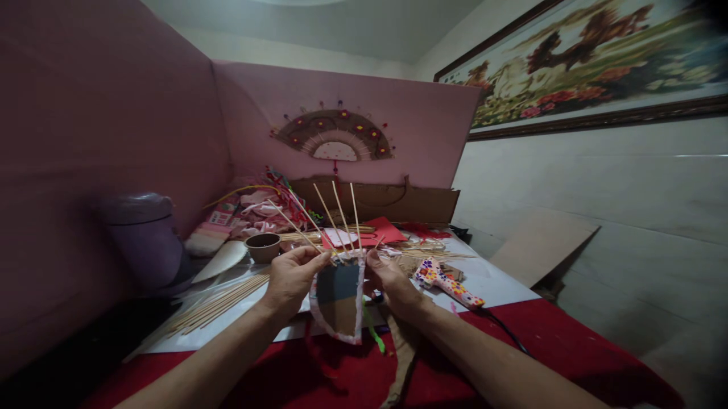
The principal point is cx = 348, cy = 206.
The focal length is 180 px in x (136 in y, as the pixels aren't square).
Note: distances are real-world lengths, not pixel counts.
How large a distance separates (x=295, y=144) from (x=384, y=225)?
17.24 inches

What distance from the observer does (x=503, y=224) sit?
1.35m

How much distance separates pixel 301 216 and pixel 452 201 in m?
0.58

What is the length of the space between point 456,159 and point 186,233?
0.83 m

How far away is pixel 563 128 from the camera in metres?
1.02

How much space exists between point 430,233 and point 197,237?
63.8 cm

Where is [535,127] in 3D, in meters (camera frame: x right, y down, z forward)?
(1.151, -0.644, 1.098)

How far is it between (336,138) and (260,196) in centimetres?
33.0

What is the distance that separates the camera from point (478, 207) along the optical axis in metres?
1.52

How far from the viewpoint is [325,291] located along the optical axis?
0.828 feet

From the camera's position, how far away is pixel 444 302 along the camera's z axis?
31.0cm

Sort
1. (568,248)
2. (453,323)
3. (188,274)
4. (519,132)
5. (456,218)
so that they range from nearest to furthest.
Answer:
1. (453,323)
2. (188,274)
3. (568,248)
4. (519,132)
5. (456,218)

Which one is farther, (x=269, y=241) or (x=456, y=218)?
(x=456, y=218)

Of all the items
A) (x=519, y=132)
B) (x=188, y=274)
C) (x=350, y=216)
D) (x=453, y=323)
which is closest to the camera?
(x=453, y=323)

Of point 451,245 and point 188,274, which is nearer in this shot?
point 188,274

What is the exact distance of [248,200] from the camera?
0.50 meters

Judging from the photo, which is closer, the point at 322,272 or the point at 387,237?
the point at 322,272

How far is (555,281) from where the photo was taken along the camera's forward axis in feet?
3.58

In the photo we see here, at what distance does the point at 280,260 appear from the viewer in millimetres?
235

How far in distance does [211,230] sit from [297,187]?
29.9 cm

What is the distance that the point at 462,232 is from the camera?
1.62 meters

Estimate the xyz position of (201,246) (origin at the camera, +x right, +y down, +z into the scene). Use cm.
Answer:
(-32.5, 12.0, 39.1)

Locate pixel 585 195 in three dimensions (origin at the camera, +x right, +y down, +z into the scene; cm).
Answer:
(129.7, -7.4, 97.7)
